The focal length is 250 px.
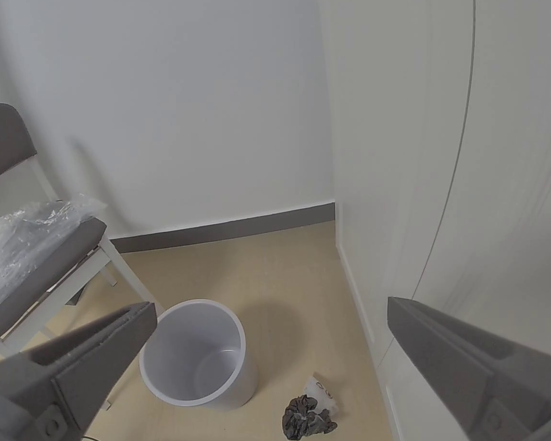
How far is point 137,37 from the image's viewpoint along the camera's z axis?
514 mm

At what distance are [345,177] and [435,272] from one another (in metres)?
0.316

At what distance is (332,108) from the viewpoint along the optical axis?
477mm

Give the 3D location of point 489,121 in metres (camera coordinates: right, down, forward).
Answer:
(0.133, -0.055, 0.116)

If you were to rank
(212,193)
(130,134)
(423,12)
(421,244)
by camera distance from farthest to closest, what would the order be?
(212,193) → (130,134) → (421,244) → (423,12)

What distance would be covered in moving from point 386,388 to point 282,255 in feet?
1.864

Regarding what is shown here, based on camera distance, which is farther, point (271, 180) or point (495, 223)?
point (271, 180)

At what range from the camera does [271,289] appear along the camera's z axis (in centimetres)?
82.7

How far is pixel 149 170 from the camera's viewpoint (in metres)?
0.798

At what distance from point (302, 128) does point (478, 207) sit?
0.663 meters

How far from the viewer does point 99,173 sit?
786mm

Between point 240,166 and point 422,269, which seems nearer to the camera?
point 422,269

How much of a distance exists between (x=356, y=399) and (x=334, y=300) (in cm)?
29.1

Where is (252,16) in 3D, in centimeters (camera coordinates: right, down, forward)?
(-5.8, -52.9, 51.6)

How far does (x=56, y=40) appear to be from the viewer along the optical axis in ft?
1.524

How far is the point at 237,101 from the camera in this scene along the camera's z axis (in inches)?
26.46

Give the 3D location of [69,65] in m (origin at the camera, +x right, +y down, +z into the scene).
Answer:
(-0.638, -0.450, 0.525)

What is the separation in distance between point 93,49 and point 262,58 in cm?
51.5

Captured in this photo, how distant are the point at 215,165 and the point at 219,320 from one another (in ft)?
1.592

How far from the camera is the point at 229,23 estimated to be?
1.718ft

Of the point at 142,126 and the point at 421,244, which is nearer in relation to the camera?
the point at 421,244

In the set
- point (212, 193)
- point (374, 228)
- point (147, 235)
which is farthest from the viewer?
point (147, 235)

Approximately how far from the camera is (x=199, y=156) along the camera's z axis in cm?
77.9
